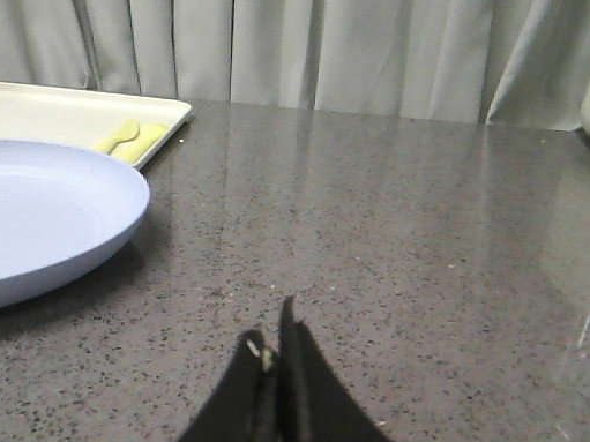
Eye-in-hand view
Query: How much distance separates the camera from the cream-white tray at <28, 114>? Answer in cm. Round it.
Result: Roughly 59 centimeters.
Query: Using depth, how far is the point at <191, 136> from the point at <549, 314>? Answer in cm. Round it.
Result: Roughly 38 centimeters.
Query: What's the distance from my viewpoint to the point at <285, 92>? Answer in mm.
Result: Roughly 754 millimeters.
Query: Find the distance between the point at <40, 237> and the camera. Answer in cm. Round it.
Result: Roughly 35 centimeters.
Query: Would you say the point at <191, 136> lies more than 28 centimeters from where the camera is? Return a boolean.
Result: True
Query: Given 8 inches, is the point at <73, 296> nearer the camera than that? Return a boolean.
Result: False
